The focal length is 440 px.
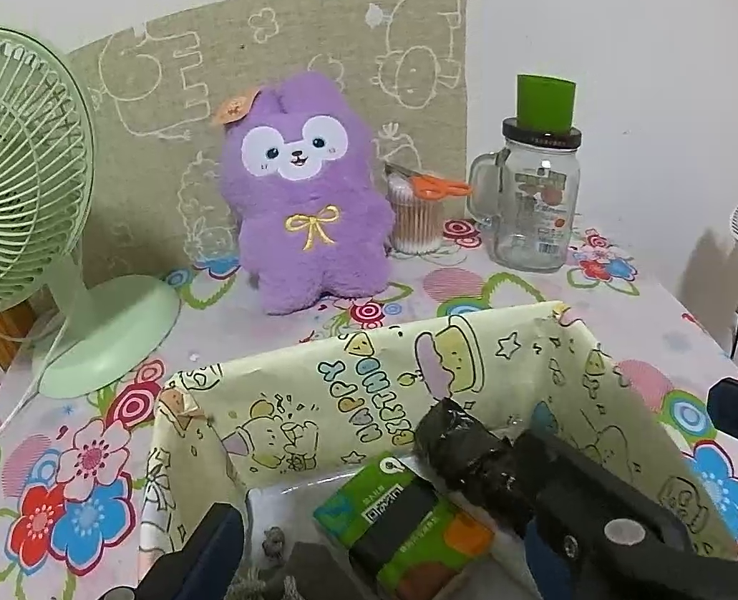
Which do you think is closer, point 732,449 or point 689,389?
point 732,449

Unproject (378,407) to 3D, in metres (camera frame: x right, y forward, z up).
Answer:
(0.004, 0.208, -0.051)

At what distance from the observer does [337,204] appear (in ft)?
1.178

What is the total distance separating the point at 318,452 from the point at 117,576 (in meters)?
0.149

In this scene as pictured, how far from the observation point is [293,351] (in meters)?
0.187

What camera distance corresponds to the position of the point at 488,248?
45.1cm

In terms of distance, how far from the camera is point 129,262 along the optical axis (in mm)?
465

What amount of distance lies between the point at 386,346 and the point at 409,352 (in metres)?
0.011

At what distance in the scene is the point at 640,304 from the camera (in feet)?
1.188

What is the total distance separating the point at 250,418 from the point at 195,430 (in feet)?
0.093

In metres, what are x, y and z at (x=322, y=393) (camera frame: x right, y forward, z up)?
(-0.021, 0.195, -0.042)

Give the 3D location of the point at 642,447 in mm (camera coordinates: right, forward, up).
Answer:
(108, 142, -53)

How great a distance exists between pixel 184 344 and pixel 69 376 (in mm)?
114

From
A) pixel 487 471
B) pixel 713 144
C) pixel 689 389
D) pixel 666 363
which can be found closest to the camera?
pixel 487 471

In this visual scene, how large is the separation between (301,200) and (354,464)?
8.59 inches

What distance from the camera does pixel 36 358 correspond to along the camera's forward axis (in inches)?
13.56

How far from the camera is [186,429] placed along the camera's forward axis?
6.79 inches

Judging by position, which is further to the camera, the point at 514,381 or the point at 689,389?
the point at 689,389

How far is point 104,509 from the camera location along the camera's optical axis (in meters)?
0.228

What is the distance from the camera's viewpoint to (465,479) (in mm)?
180

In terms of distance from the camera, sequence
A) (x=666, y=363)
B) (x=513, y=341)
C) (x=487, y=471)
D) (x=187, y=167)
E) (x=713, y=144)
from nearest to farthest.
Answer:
(x=487, y=471) → (x=513, y=341) → (x=666, y=363) → (x=187, y=167) → (x=713, y=144)

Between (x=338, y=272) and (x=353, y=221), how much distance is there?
4.4 centimetres

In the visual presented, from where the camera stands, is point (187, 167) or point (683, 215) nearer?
point (187, 167)
